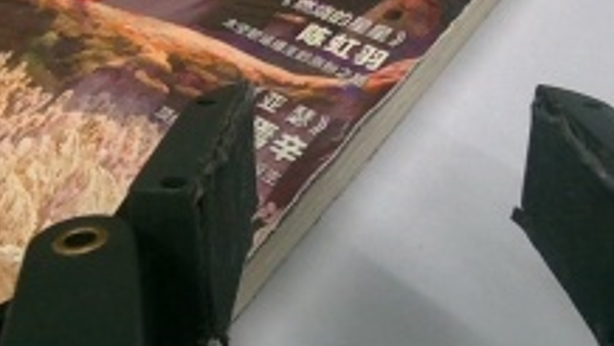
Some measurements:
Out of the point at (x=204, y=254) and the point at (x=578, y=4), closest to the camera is the point at (x=204, y=254).
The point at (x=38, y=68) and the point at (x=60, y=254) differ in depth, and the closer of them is the point at (x=60, y=254).
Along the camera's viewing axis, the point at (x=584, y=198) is 3 inches out.
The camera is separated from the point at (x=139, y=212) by 3 inches.
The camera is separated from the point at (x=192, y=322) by 3 inches.
